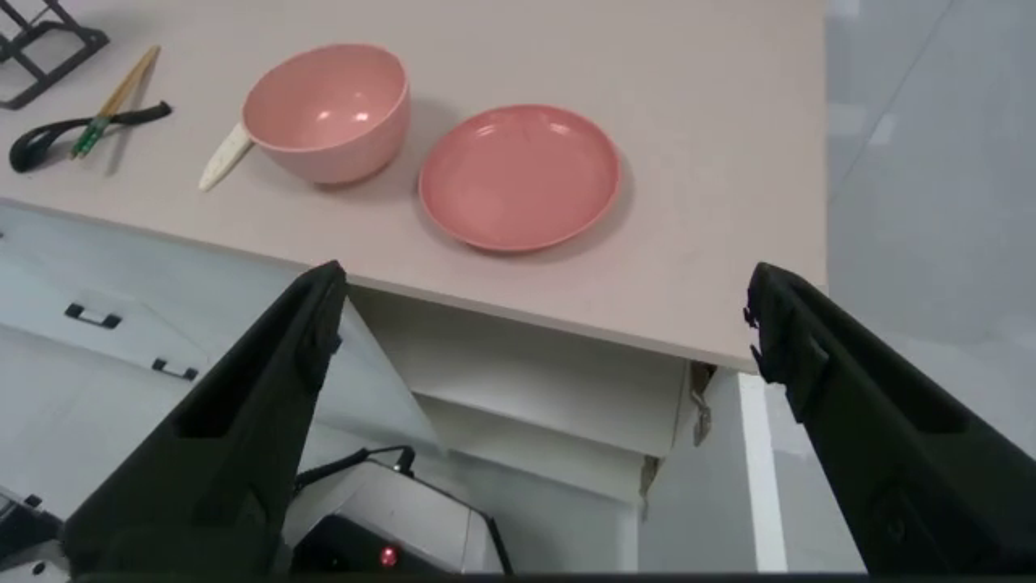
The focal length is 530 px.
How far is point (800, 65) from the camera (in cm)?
51.5
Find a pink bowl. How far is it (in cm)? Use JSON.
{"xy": [324, 110], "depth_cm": 50.8}
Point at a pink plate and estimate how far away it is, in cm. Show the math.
Position in the image: (518, 175)
Edge pixels: (418, 178), (620, 178)
Span in pixels = 620 - 418 = 202 px
True span ≈ 17.1 cm
Depth = focal length * true span / span in pixels = 530 * 17.1 / 202 = 44.9 cm
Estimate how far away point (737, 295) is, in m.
0.377
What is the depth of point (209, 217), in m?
0.480
